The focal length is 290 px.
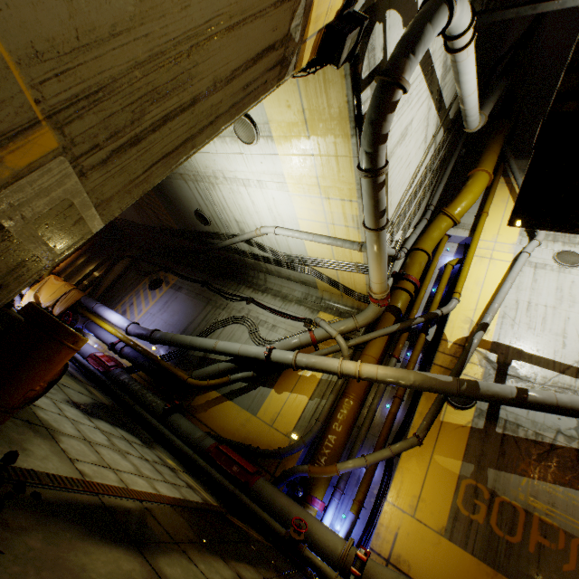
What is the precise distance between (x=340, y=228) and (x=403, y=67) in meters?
4.04

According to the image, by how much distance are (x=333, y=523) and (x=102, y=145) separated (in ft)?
30.7

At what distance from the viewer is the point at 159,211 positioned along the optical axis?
46.0 ft

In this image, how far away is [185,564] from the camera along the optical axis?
3084 millimetres

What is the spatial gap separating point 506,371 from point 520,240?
5.70 metres

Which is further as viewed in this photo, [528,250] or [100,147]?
[528,250]

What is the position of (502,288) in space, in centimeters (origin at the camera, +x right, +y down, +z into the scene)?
(697, -4, 947)

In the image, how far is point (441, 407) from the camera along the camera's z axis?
788 centimetres

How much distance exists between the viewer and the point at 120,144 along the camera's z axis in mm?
2189

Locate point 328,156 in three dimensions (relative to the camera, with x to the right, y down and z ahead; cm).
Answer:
(93, -314, 681)

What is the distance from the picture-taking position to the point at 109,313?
12.9m

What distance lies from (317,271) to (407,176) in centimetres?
436

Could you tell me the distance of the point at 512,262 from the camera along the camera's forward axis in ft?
34.7

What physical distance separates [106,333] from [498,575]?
14792mm

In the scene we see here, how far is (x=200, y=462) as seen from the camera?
7.35 metres

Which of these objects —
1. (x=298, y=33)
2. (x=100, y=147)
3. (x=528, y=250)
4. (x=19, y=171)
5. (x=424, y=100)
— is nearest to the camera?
(x=19, y=171)

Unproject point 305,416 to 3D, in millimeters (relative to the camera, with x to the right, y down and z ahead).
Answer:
(494, 3969, 9039)

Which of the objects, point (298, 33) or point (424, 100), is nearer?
point (298, 33)

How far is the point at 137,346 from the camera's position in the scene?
1135cm

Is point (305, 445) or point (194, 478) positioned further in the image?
point (305, 445)

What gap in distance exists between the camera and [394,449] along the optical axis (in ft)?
24.7

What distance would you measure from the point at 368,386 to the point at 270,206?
6505 millimetres

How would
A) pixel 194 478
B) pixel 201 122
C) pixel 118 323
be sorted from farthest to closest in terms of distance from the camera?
pixel 118 323
pixel 194 478
pixel 201 122
